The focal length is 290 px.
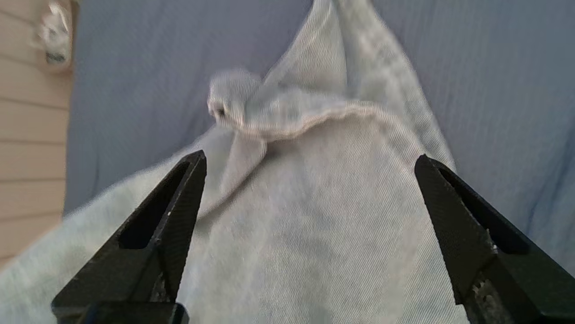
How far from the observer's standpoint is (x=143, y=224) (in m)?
0.078

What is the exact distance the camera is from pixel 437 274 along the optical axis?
19.2cm

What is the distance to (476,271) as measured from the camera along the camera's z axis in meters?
0.076

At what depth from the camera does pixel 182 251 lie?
85 millimetres

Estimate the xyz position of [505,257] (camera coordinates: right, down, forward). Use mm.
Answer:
(51, 22, 68)

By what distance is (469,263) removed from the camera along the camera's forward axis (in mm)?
79

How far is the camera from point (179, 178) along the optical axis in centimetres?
9.4

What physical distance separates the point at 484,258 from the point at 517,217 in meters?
0.141

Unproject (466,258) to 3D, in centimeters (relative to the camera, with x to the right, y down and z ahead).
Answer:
(5.0, 2.6, 8.1)

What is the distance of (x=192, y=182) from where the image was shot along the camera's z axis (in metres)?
0.094

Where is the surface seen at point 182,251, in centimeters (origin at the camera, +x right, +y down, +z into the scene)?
(-3.1, 2.6, 8.5)

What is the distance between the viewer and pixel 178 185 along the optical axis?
0.091 meters

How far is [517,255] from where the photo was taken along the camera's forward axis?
68 millimetres
